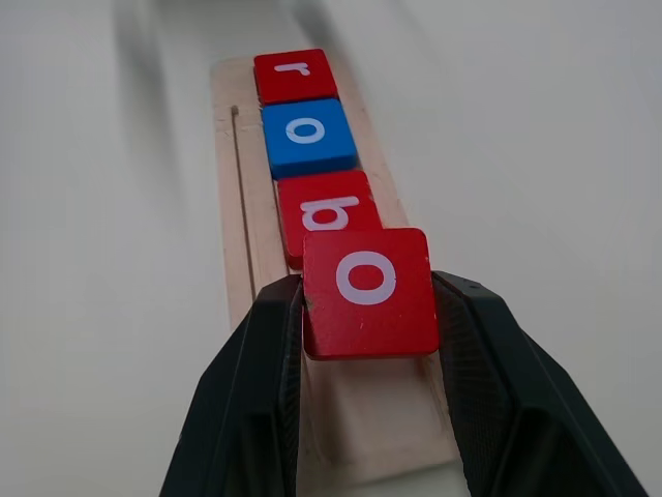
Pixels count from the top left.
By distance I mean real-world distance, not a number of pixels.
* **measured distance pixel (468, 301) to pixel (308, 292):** 1.4 inches.
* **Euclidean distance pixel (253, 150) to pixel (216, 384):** 4.1 inches.
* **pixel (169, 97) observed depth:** 6.8 inches.
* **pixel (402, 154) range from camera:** 6.4 inches.
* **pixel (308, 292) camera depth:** 3.8 inches.
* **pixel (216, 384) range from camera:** 2.5 inches.
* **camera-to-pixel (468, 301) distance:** 3.0 inches.
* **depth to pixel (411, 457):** 3.9 inches.
